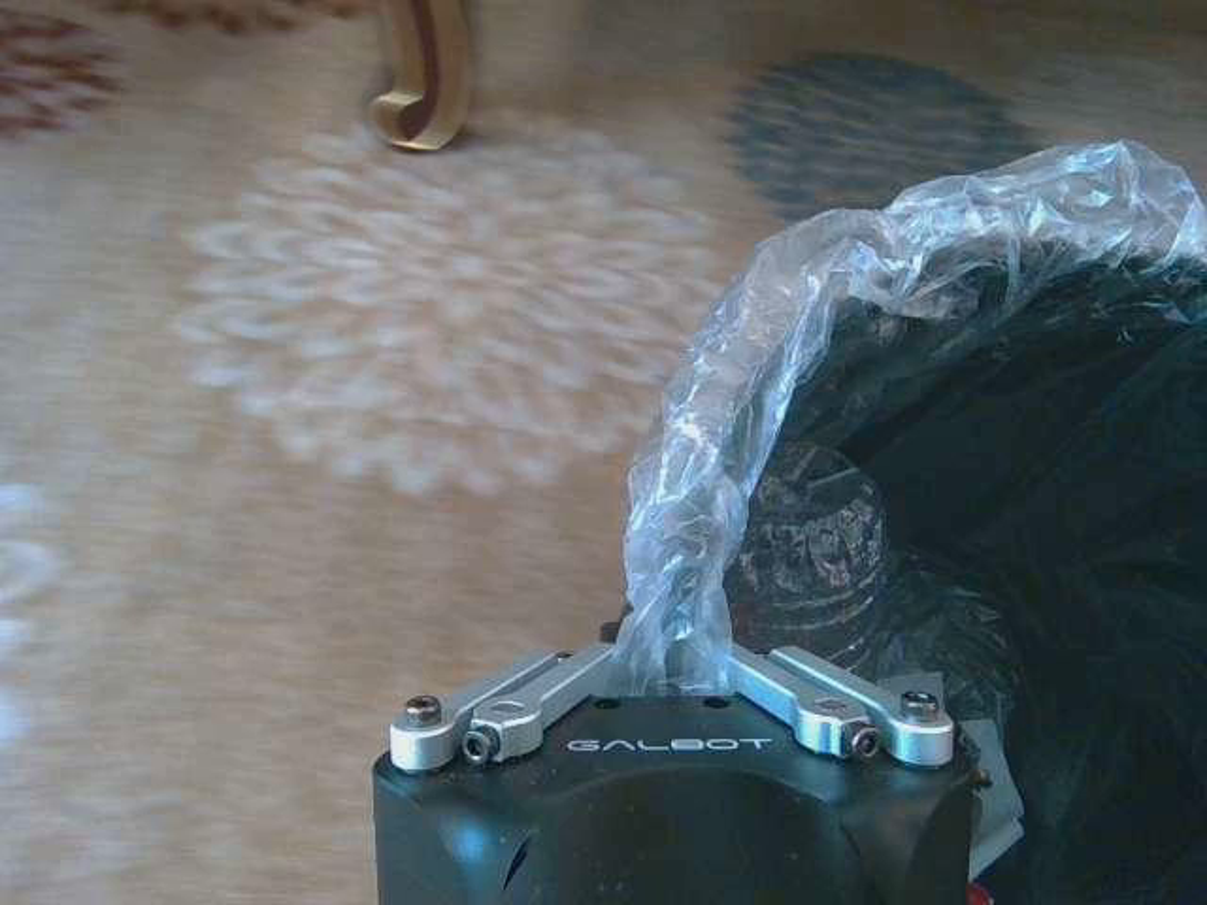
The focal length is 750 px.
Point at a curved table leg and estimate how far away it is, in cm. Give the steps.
Position in the image: (419, 85)
Edges: (392, 74), (469, 77)
Apparent size = sqrt((469 - 392)^2 + (77 - 74)^2) = 77 px
Real size ≈ 6.7 cm
Depth = focal length * real size / apparent size = 750 * 6.7 / 77 = 65.3 cm
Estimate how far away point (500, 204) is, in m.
0.69
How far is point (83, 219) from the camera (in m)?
0.62
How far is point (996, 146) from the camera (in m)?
0.82
